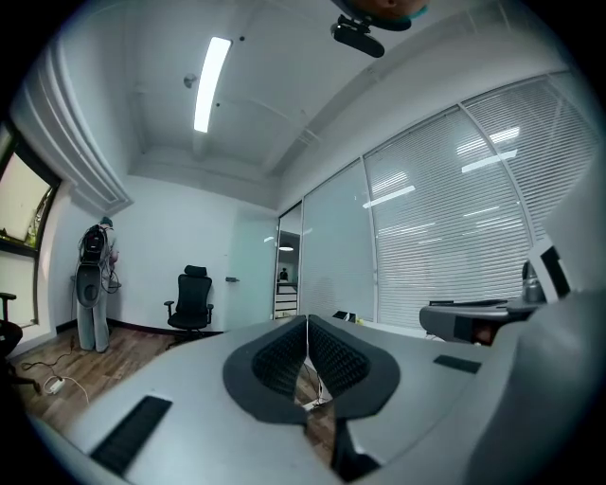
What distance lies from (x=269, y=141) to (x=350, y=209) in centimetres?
224.7

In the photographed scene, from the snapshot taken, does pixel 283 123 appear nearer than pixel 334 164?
No

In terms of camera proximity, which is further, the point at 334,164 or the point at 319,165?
the point at 319,165

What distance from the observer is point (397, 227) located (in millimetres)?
1053

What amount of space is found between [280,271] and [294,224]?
1.14m

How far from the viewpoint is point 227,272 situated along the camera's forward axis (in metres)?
2.36

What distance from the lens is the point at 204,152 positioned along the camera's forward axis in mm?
2325

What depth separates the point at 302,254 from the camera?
6.952 feet

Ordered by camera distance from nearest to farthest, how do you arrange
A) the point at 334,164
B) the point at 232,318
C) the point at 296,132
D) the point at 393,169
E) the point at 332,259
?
the point at 393,169
the point at 332,259
the point at 334,164
the point at 296,132
the point at 232,318

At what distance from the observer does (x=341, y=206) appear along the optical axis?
1.60m

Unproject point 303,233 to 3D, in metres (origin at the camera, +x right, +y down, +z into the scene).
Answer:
(-0.023, -0.167, 2.174)

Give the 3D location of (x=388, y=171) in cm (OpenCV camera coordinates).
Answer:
(78.9, -68.6, 115.3)

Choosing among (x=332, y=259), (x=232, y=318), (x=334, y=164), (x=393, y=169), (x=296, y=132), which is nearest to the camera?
(x=393, y=169)

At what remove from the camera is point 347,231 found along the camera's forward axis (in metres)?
1.49

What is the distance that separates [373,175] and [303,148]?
75.86 inches

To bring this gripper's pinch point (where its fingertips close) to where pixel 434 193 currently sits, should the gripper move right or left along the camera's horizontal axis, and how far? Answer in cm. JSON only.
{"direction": "right", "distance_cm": 95.7}

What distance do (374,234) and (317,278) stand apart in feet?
2.90

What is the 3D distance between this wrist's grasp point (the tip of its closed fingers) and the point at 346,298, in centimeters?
140.3

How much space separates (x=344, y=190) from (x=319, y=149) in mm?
1142

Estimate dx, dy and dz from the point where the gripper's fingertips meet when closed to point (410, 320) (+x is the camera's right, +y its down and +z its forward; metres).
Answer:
(0.769, 0.510, 0.729)

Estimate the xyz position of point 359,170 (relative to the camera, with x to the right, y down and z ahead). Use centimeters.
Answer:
(60.4, -81.8, 143.2)

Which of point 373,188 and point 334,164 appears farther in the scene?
point 334,164

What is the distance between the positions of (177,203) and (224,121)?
5.491 ft

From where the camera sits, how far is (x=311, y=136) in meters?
2.24

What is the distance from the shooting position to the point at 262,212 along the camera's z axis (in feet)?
9.62

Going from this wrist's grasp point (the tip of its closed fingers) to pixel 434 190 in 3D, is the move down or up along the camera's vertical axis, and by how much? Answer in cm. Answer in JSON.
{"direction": "up", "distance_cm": 45.7}

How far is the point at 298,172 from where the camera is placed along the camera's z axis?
2.61 metres
